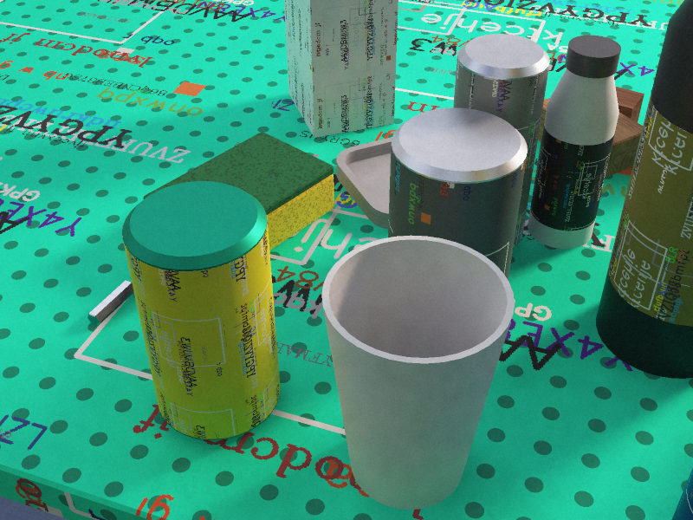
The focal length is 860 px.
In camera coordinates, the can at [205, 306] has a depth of 38 centimeters.
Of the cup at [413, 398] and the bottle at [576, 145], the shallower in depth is the cup.
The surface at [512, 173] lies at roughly 45 centimeters from the camera.
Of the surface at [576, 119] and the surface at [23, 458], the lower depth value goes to the surface at [23, 458].
